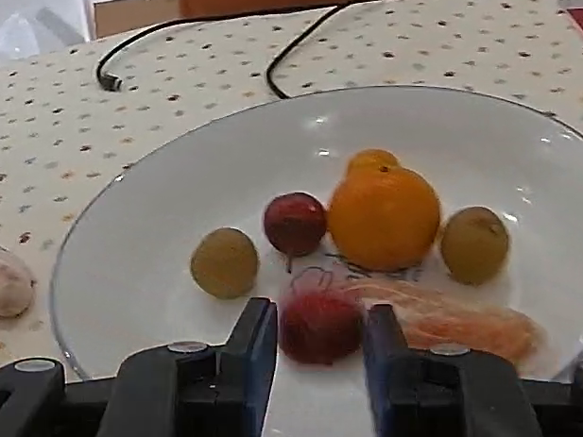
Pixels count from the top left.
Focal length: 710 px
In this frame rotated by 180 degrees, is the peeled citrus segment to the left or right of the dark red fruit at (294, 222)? Left.
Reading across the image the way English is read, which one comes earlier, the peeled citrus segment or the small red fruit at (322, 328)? The small red fruit.
